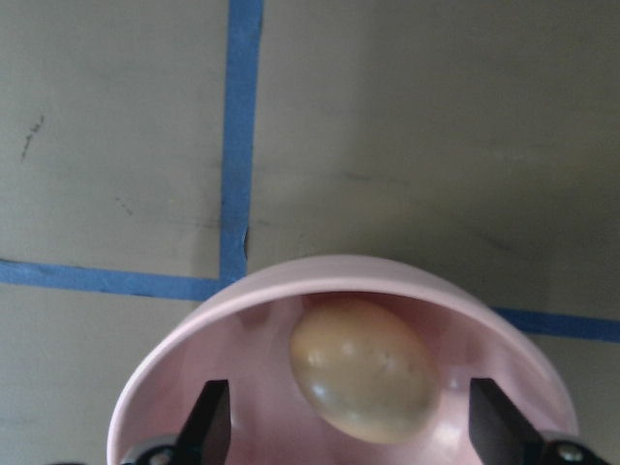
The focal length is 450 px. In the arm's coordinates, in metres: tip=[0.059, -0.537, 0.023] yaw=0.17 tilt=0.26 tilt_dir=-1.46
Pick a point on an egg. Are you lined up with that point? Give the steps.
Egg: pixel (364, 370)
Spot straight below the gripper: (347, 394)
Gap right in the picture ≈ 0.006 m
Gap up in the picture ≈ 0.016 m
Picture right, in the arm's axes = (cos(yaw), sin(yaw)) = (cos(0.17), sin(0.17)) = (0.986, 0.169)
Picture up, in the arm's axes = (-sin(yaw), cos(yaw)) = (-0.169, 0.986)
Move = gap right · picture right + gap up · picture up = 0.006 · (0.986, 0.169) + 0.016 · (-0.169, 0.986) = (0.003, 0.017) m
New position = tip + move = (0.059, -0.537) + (0.003, 0.017) = (0.062, -0.520) m
Length of the move = √(0.003² + 0.017²) = 0.017 m
Lined up (within 0.02 m)? 0.017 < 0.02, so yes
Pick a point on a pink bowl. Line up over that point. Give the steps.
Pink bowl: pixel (233, 338)
Spot straight below the gripper: (347, 394)
Gap right in the picture ≈ -0.039 m
Gap up in the picture ≈ 0.021 m
Picture right, in the arm's axes = (cos(yaw), sin(yaw)) = (cos(0.17), sin(0.17)) = (0.986, 0.169)
Picture up, in the arm's axes = (-sin(yaw), cos(yaw)) = (-0.169, 0.986)
Move = gap right · picture right + gap up · picture up = -0.039 · (0.986, 0.169) + 0.021 · (-0.169, 0.986) = (-0.042, 0.014) m
New position = tip + move = (0.059, -0.537) + (-0.042, 0.014) = (0.017, -0.523) m
Length of the move = √((-0.042)² + 0.014²) = 0.044 m
Lined up to begin with (within 0.02 m)? 0.044 ≥ 0.02, so no
